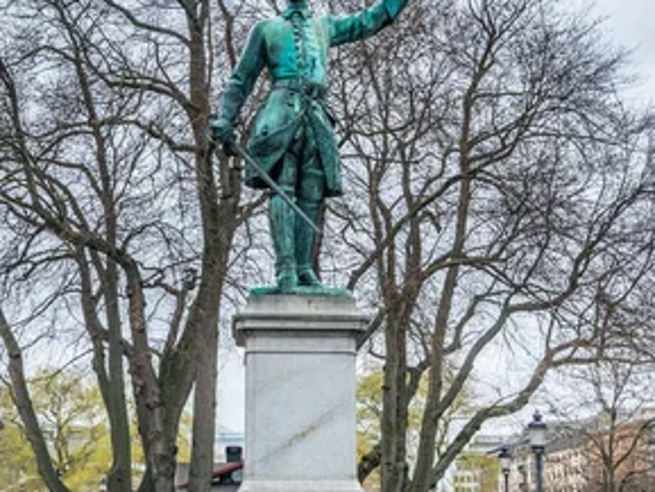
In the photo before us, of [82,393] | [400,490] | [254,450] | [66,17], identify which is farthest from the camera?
[82,393]

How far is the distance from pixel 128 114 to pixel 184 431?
105 ft

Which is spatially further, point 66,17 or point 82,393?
point 82,393

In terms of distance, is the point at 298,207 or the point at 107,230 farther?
the point at 107,230

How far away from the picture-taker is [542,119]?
22870 mm

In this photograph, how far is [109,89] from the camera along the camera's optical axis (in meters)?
20.9

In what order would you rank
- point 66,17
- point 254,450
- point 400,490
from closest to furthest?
point 254,450, point 66,17, point 400,490

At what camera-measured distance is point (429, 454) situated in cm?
2351

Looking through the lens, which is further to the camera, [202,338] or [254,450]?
[202,338]

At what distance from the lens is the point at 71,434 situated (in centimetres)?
4804

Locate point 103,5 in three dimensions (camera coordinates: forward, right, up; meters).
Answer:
(21.64, -4.99, 5.34)

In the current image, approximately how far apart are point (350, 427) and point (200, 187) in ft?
38.5

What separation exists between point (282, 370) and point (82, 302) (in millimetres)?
13193

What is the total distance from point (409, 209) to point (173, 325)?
6294 millimetres

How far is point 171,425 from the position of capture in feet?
70.8

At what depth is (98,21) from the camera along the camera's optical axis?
20.8 meters

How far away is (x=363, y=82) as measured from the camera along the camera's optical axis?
23.1m

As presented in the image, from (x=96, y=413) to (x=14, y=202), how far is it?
31.2 metres

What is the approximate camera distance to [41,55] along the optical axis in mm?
20143

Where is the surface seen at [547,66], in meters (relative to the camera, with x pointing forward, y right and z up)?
(20.94, 4.66, 3.80)

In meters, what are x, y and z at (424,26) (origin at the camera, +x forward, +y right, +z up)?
(22.68, 2.24, 5.08)

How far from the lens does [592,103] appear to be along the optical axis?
21.1 meters

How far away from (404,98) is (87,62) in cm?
819
